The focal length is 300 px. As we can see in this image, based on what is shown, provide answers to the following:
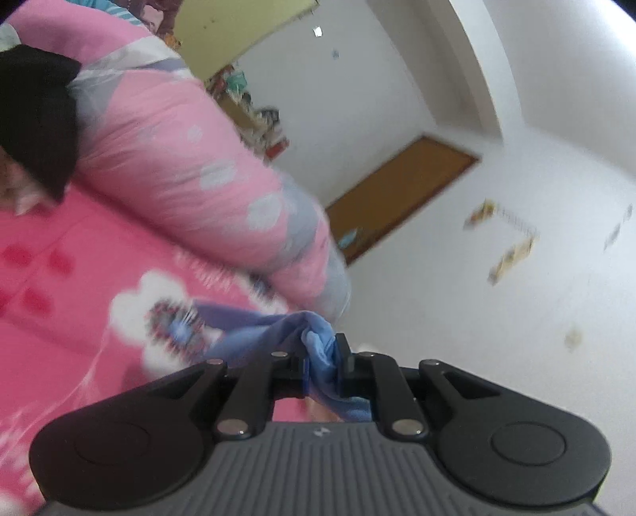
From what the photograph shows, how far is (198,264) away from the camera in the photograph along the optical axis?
62.7 cm

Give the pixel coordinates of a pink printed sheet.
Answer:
[60, 286]

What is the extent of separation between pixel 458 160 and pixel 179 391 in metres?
2.544

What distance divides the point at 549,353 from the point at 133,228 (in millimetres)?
1640

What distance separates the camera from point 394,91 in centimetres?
232.0

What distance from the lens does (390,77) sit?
2233mm

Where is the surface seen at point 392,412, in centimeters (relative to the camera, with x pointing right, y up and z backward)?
(1.8, -3.5, -6.5)

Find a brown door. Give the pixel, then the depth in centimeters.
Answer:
(398, 191), 233.4 centimeters

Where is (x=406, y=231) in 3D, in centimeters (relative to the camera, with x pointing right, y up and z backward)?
(61.7, 28.8, -207.0)

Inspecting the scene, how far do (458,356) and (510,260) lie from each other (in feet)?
2.110

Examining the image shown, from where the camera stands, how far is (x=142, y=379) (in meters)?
0.317

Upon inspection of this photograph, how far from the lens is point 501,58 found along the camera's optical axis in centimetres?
162.7

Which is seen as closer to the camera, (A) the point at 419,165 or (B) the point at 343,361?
(B) the point at 343,361

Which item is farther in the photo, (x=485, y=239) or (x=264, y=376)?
(x=485, y=239)

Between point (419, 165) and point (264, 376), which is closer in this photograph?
point (264, 376)

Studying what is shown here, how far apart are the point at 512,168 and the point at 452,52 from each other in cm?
132.9

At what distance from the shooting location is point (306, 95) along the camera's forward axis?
215.1cm

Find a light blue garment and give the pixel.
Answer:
(318,345)

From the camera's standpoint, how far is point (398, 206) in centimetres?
221.6

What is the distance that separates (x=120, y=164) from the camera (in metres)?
0.398
